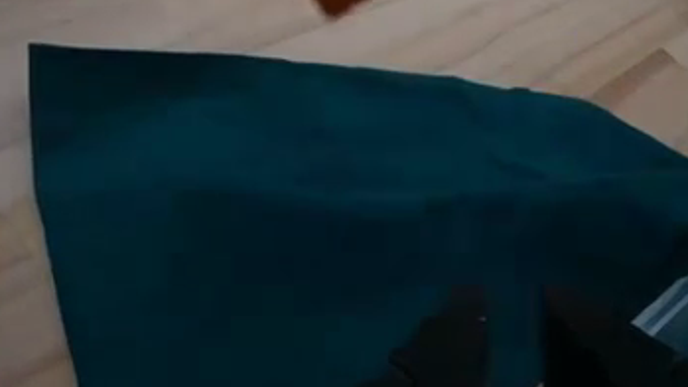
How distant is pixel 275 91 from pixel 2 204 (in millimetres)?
120

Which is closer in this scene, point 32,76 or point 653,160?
point 32,76

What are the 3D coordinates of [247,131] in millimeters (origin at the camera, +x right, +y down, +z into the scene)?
(-41, -28, 297)

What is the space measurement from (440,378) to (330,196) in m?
0.211

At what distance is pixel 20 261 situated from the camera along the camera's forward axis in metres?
0.251

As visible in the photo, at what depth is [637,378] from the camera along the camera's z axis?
65 millimetres

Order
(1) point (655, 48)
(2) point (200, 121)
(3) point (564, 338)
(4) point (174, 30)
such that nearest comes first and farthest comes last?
(3) point (564, 338), (2) point (200, 121), (4) point (174, 30), (1) point (655, 48)

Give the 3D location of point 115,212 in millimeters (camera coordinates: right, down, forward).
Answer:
(-85, 7, 261)

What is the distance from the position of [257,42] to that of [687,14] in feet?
1.086

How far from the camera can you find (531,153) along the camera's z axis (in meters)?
0.332

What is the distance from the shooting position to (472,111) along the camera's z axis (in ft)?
1.108

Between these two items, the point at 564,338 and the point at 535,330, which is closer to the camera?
the point at 564,338

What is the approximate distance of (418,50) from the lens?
36.4cm

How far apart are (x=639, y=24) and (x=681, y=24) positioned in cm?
4.2

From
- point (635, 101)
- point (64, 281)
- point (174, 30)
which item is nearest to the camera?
point (64, 281)

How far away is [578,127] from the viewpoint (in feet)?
1.140

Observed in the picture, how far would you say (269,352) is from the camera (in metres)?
0.242

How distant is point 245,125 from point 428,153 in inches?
3.43

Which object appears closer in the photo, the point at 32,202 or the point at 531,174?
the point at 32,202

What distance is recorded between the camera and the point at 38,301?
244 mm

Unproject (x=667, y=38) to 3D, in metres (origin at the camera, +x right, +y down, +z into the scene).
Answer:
(0.232, -0.112, 0.430)

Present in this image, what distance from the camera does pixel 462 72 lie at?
1.182ft
